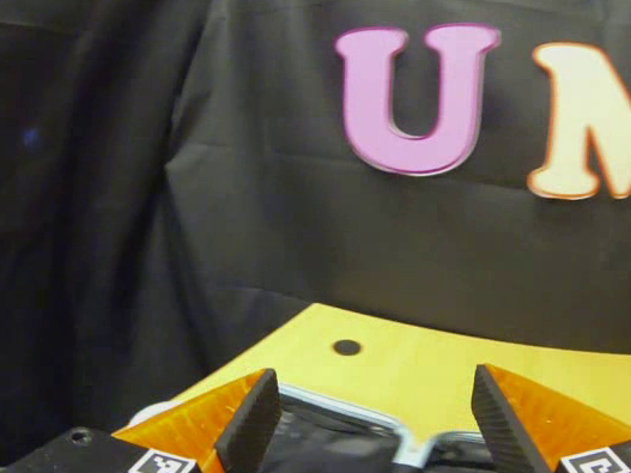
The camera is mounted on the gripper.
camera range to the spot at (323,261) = 87 cm
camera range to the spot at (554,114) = 53 cm
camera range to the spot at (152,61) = 75 cm
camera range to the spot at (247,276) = 94 cm
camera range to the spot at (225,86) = 83 cm
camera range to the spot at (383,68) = 65 cm
